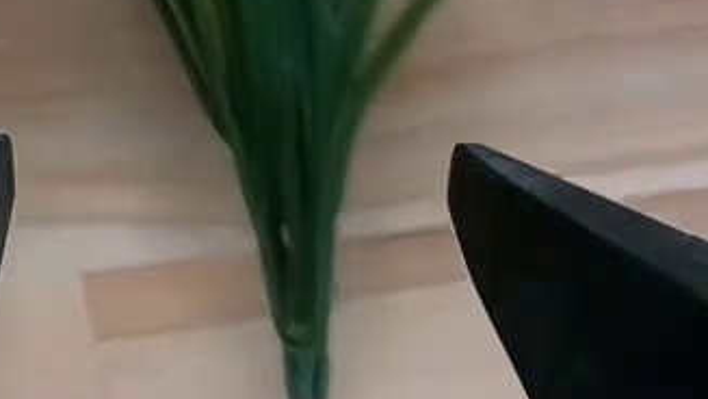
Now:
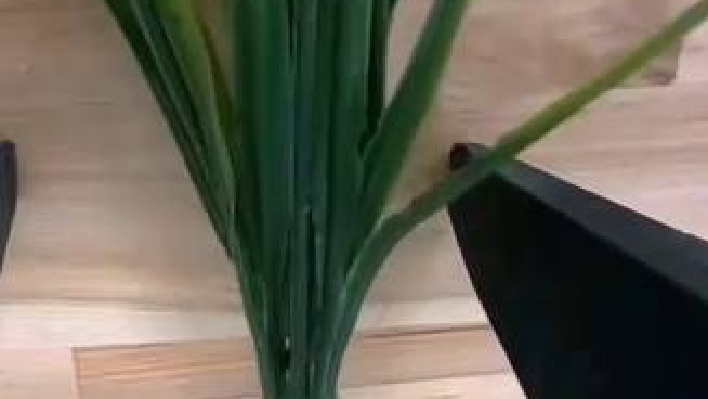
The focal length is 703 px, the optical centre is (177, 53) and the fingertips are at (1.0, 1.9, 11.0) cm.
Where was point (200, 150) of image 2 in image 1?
[194, 46]
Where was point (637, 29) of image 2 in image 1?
out of view
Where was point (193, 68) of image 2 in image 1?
out of view
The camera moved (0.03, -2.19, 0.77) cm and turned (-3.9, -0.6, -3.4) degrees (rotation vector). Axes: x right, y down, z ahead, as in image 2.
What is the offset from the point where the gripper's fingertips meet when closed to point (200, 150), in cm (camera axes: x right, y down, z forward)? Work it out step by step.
Match in image 1: (194, 46)
Lens distortion: small
Corrected for the turn = (194, 46) rotated by (3.9, 0.6, 3.4) degrees = (203, -1)
Shift in y = -1 - 150 = -151 px
Pixels from centre = -1 - 53 = -54 px
Depth = (focal length * move down - pixels from centre * move ahead) / shift = (703 * (-2.19) - (-54) * 0.77) / (-151) = (-1539.57 - (-41.58)) / (-151) = -1497.99 / (-151) = 9.9 cm
Right of the camera = (x - centre x) * depth / focal length = (200 - 177) * 9.9 / 703 = 0.3 cm
Down from the camera = (y - centre y) * depth / focal length = (150 - 53) * 9.9 / 703 = 1.4 cm
From the fingertips = (right, down, depth) - fingertips = (0.3, 1.4, 9.9) - (1.0, 1.9, 11.0) = (-0.7, -0.5, -1.1) cm
Between the fingers? yes
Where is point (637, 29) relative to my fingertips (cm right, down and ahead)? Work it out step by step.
Match in image 1: out of view, so can't triangulate
Depth ~ 10.2 cm
Right of the camera = (x - centre x) * depth / focal length = (637 - 177) * 10.2 / 703 = 6.7 cm
Down from the camera = (y - centre y) * depth / focal length = (29 - 53) * 10.2 / 703 = -0.3 cm
From the fingertips = (right, down, depth) - fingertips = (6.7, -0.3, 10.2) - (1.0, 1.9, 11.0) = (5.7, -2.2, -0.8) cm
Between the fingers? no
